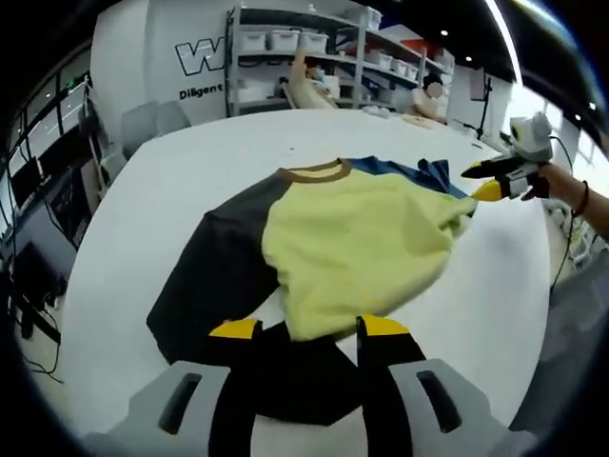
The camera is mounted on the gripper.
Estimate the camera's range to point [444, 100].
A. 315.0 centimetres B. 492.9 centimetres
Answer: A.
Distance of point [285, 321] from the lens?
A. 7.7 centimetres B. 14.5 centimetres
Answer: B.
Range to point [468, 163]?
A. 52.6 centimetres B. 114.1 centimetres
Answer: A.
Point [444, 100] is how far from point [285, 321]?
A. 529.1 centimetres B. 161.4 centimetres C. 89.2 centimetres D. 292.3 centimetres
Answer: A.
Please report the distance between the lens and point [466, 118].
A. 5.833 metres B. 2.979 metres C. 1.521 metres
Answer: B.
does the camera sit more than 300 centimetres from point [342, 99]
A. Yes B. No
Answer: B.
